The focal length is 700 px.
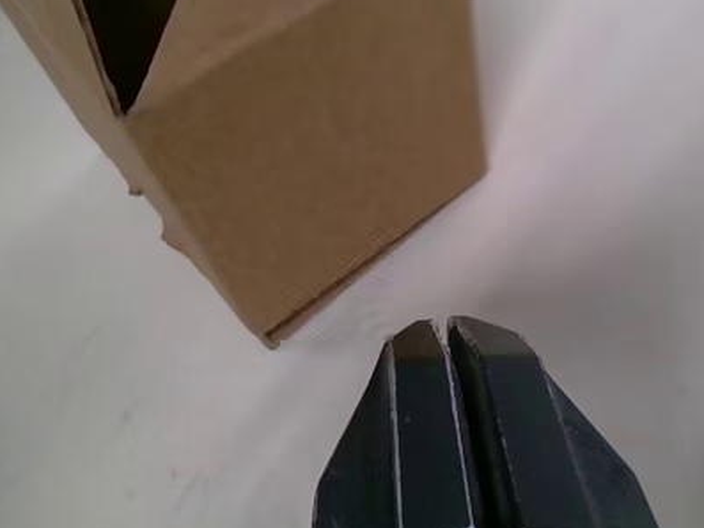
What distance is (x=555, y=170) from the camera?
150 mm

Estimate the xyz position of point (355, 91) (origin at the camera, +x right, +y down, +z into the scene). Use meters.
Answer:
(0.001, -0.030, 0.123)

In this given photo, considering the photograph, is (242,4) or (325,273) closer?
(242,4)

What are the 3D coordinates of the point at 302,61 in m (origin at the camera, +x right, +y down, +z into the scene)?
(-0.008, -0.032, 0.113)

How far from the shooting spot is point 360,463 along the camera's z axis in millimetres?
67

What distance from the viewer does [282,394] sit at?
137mm

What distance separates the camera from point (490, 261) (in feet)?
0.47

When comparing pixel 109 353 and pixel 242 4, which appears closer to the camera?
pixel 242 4

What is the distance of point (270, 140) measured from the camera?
0.12 metres

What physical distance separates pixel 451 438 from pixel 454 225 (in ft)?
0.29

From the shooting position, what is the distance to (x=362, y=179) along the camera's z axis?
136mm

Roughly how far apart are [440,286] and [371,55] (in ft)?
0.16

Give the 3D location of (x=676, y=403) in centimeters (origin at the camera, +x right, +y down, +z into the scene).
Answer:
(5.4, 2.3, 11.1)

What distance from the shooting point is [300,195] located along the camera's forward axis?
129 mm

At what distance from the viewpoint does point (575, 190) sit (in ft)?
0.48

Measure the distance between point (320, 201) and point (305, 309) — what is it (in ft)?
0.08

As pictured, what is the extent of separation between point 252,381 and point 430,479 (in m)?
0.08

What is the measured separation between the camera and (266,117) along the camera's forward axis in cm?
11.5

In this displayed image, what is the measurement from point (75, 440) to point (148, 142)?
7.2 centimetres
